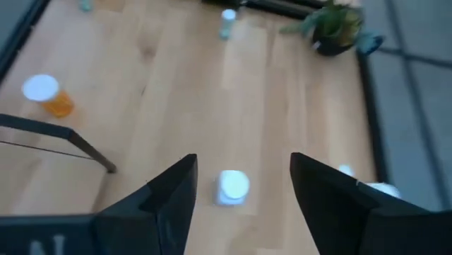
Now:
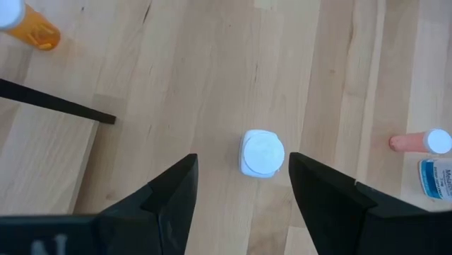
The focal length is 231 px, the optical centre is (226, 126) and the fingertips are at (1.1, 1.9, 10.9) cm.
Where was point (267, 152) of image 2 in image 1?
[239, 181]
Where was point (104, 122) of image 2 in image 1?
[109, 172]
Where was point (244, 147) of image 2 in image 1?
[220, 182]
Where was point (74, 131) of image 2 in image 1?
[87, 178]
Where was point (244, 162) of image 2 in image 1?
[222, 192]
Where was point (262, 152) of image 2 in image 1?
[236, 181]
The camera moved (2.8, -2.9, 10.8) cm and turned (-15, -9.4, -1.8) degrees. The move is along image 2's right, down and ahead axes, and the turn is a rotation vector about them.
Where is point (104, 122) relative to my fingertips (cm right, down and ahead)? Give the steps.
In image 1: (109, 172)
Lens distortion: small
Corrected for the turn = (109, 172) rotated by (15, 9.4, 1.8) degrees = (154, 107)
Disparity in x = 154 - 104 = 50 px
Pixels from centre = 154 - 226 = -72 px
Depth = (focal length * move right - pixels from centre * move ahead) / disparity = (231 * 2.8 - (-72) * 10.8) / 50 = (646.8 - (-777.6)) / 50 = 1424.4 / 50 = 28.5 cm
Right of the camera = (x - centre x) * depth / focal length = (104 - 226) * 28.5 / 231 = -15.1 cm
Down from the camera = (y - centre y) * depth / focal length = (122 - 126) * 28.5 / 231 = -0.5 cm
From the fingertips = (right, down, depth) - fingertips = (-15.1, -0.5, 28.5) - (1.1, 1.9, 10.9) = (-16.2, -2.4, 17.6) cm
Would the fingertips close on that exact spot? no
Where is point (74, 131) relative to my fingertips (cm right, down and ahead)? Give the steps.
In image 1: (87, 178)
Lens distortion: small
Corrected for the turn = (87, 178) rotated by (15, 9.4, 1.8) degrees = (136, 112)
Disparity in x = 136 - 74 = 62 px
Pixels from centre = 136 - 226 = -90 px
Depth = (focal length * move right - pixels from centre * move ahead) / disparity = (231 * 2.8 - (-90) * 10.8) / 62 = (646.8 - (-972)) / 62 = 1618.8 / 62 = 26.1 cm
Right of the camera: about -17.4 cm
Down from the camera: about 0.5 cm
From the fingertips = (right, down, depth) - fingertips = (-17.4, 0.5, 26.1) - (1.1, 1.9, 10.9) = (-18.5, -1.4, 15.2) cm
Would the fingertips close on that exact spot? no
